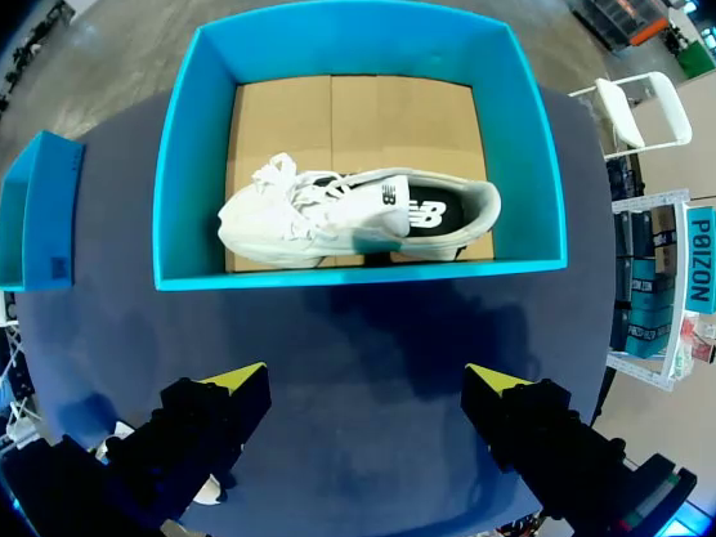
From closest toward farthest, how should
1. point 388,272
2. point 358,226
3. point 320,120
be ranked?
point 388,272 → point 358,226 → point 320,120

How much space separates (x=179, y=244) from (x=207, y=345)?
176 mm

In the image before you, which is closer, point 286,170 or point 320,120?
point 286,170

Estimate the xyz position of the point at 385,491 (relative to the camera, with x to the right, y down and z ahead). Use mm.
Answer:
(43, 379, 344)

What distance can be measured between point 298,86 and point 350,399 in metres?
0.441

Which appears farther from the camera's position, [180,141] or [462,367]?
[462,367]

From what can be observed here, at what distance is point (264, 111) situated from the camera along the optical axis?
1.034 ft

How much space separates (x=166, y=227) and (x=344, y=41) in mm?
292

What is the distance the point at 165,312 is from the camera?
1.067 feet

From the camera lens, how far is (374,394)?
1.108 ft

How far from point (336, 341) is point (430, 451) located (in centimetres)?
23.9

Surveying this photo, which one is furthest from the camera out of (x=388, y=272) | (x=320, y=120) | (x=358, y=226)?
(x=320, y=120)

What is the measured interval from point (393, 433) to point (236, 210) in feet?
1.174

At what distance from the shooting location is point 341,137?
322 millimetres

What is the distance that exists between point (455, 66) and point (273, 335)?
444 mm

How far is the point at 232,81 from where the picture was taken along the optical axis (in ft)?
0.961

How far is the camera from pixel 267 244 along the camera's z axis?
0.837 ft

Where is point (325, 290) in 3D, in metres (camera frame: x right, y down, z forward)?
(-0.040, 0.027, 0.331)

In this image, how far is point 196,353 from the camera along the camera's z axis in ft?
1.078

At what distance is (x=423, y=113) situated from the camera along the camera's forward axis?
32.3cm

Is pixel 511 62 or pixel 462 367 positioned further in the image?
pixel 462 367

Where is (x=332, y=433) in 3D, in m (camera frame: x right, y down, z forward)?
(-0.038, 0.237, 0.338)

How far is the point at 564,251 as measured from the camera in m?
0.198
